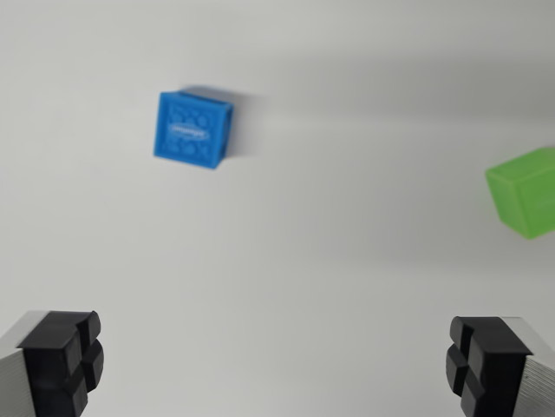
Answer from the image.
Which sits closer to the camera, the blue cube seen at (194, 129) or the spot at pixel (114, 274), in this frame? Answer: The blue cube seen at (194, 129)
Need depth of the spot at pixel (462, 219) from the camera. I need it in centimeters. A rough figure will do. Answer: Around 43 centimeters
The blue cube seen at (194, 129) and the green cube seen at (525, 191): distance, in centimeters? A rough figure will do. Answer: Around 28 centimeters
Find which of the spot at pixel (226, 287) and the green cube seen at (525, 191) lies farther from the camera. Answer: The spot at pixel (226, 287)
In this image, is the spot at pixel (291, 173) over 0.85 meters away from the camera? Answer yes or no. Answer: No
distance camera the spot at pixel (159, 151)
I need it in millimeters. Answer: Around 370 millimeters
